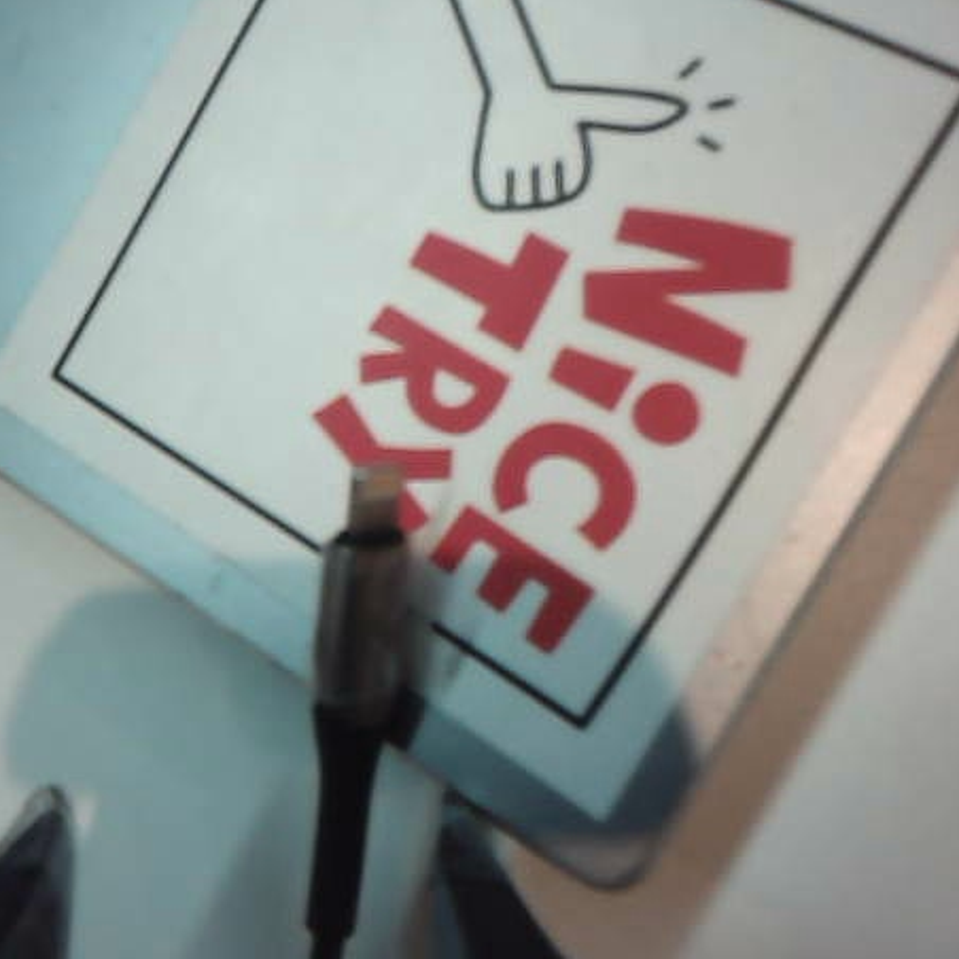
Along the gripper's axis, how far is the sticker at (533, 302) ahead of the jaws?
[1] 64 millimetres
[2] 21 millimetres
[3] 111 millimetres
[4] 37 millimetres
4
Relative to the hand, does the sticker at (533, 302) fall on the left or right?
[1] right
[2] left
1
